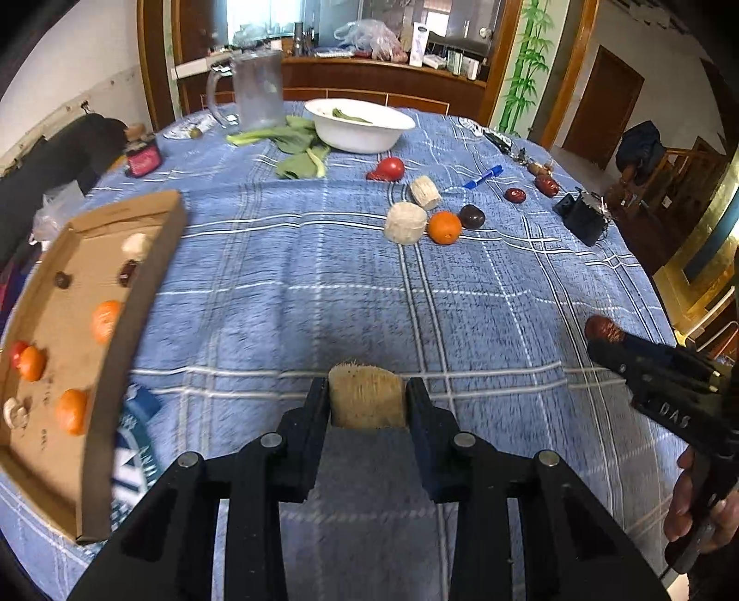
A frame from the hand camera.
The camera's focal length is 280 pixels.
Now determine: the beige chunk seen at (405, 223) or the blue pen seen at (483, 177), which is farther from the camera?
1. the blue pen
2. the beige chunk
1
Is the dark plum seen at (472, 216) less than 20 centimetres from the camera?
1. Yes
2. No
2
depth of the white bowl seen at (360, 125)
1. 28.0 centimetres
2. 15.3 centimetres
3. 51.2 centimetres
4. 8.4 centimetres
1
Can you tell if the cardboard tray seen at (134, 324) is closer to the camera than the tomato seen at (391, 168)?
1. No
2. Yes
2
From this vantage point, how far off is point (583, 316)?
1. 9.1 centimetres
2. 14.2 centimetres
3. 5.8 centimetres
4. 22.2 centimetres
4
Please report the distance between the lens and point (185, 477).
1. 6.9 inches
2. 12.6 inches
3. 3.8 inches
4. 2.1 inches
4
